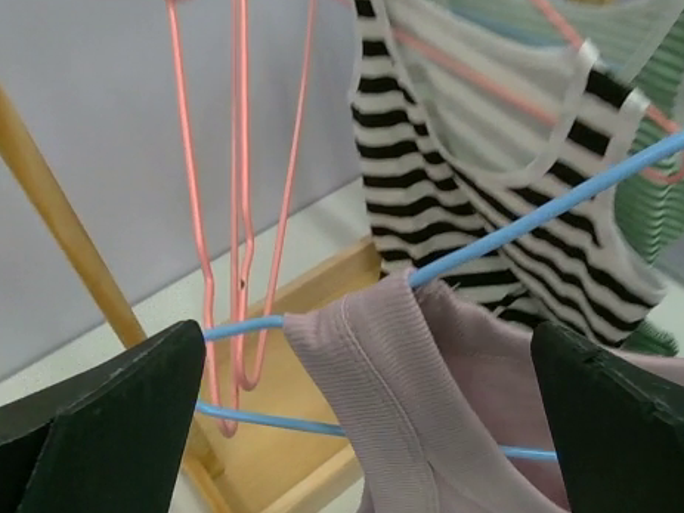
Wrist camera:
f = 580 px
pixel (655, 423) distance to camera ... 8.6 centimeters
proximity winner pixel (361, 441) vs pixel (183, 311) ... Pixel (361, 441)
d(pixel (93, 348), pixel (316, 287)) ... 29.7 centimeters
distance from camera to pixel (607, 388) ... 10.4 centimeters
